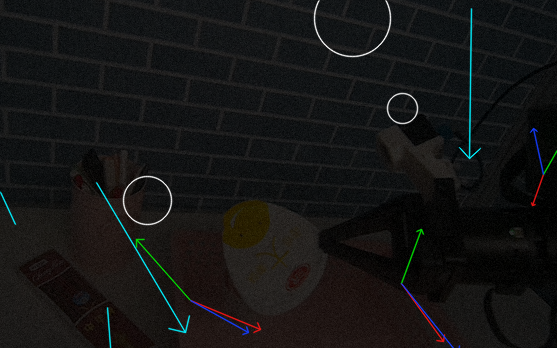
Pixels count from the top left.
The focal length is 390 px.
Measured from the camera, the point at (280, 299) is 32 cm away.
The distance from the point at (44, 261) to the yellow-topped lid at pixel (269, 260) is 33 cm.
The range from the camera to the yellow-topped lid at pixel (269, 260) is 31 cm.
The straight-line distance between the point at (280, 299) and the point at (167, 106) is 37 cm.
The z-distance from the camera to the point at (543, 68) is 79 cm.
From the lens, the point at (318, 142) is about 71 cm away.
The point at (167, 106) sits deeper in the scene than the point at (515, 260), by 29 cm.
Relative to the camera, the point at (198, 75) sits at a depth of 57 cm.
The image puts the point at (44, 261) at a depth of 46 cm.
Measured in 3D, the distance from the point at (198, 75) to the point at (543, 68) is 65 cm.
